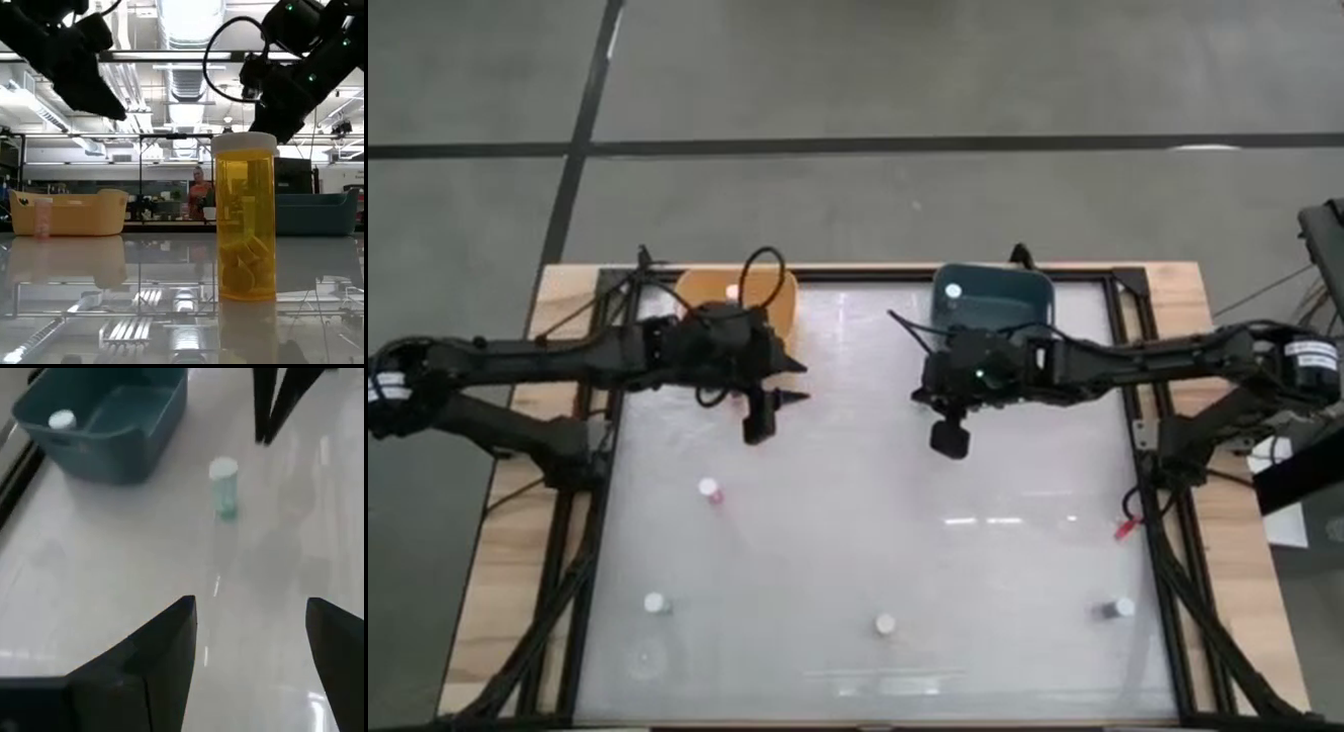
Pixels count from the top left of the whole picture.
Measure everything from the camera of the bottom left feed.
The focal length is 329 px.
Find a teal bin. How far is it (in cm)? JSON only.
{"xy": [104, 419], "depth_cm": 43.3}
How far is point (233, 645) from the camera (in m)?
0.273
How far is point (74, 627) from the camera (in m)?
0.288
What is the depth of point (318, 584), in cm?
29.8
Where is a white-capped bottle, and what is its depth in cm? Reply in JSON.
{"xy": [223, 488], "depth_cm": 30.4}
